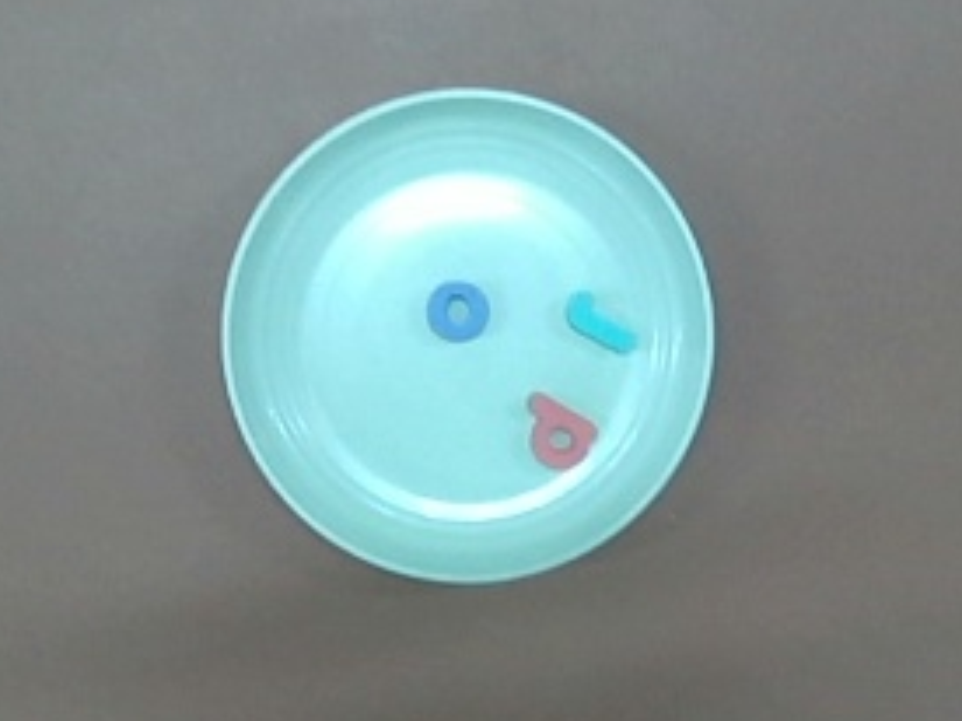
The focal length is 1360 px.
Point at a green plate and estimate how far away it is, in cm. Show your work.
Location: (369, 439)
Edge pixels: (222, 337), (715, 337)
Size in pixels = 715 - 222 = 493 px
Real size ≈ 19.9 cm
Distance = focal length * real size / size in pixels = 1360 * 19.9 / 493 = 54.9 cm
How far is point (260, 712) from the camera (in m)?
0.594
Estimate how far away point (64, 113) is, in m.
0.546
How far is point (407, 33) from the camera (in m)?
0.548
